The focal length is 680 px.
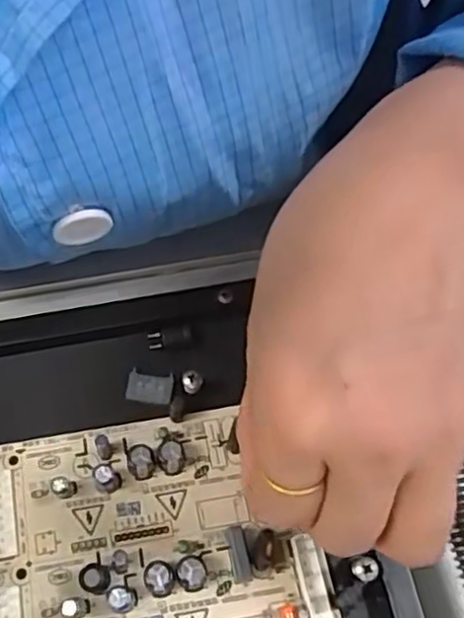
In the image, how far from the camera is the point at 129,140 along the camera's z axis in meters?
0.204

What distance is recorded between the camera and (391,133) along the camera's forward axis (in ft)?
0.646

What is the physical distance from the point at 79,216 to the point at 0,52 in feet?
0.202

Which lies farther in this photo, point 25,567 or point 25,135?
point 25,567

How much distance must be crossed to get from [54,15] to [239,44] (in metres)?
0.064

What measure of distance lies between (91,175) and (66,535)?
130mm

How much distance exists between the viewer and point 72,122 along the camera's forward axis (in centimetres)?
19.4

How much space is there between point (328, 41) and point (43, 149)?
96 millimetres

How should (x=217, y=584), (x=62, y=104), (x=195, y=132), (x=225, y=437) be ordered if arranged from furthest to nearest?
(x=225, y=437), (x=217, y=584), (x=195, y=132), (x=62, y=104)

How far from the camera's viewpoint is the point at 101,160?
202 millimetres

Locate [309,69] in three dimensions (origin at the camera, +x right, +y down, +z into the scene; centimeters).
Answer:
(2.4, -7.7, 22.5)

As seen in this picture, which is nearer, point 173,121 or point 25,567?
point 173,121

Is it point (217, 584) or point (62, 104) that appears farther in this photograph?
point (217, 584)

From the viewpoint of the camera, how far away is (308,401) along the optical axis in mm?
167

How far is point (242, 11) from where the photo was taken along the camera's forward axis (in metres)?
0.201

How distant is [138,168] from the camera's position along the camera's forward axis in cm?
21.0

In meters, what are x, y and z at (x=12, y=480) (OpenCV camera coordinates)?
(-0.084, 0.065, 0.248)

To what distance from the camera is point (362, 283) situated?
0.574ft

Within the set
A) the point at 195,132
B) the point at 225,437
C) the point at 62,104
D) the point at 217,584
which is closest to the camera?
the point at 62,104

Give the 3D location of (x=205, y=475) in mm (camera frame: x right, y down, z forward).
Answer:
(-10, 63, 255)

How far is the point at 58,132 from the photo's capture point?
194 mm

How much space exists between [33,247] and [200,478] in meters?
0.106

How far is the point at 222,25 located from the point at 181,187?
0.050m
